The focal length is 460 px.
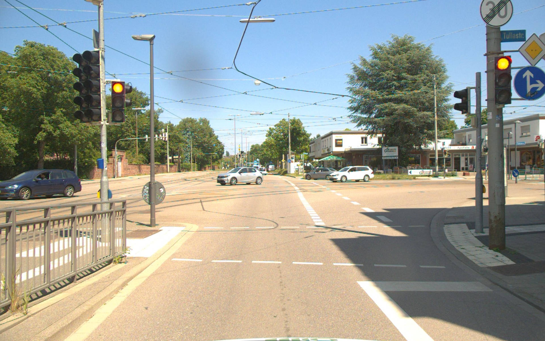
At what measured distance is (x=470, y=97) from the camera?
10.4 metres

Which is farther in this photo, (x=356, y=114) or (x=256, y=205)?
(x=356, y=114)

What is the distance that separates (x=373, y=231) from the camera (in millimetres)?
10894

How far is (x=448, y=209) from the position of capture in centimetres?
1570

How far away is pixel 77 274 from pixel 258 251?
3534 millimetres

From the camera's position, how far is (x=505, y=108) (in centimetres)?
835

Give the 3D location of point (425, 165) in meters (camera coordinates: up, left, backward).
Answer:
(0.23, -19.30, -59.61)

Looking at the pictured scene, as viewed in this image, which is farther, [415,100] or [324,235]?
[415,100]

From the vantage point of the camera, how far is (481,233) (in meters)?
10.2

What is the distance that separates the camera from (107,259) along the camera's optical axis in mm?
7013

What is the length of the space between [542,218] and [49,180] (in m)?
22.6

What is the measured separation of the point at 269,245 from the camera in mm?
9155

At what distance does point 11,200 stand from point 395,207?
1834 cm

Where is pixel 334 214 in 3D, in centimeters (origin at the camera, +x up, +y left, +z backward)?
(-142, -184, -1455)

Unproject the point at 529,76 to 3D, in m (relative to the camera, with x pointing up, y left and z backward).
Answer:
(1.54, -4.49, -8.15)

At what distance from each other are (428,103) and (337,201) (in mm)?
44118

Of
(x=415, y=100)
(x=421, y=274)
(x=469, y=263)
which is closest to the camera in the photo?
(x=421, y=274)

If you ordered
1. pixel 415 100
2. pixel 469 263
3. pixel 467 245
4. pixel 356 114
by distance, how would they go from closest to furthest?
pixel 469 263, pixel 467 245, pixel 415 100, pixel 356 114

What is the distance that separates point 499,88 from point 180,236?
704cm

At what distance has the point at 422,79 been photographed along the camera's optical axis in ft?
194

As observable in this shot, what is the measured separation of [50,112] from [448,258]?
1957 inches

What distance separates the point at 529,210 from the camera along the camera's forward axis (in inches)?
547

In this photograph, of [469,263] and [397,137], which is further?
[397,137]
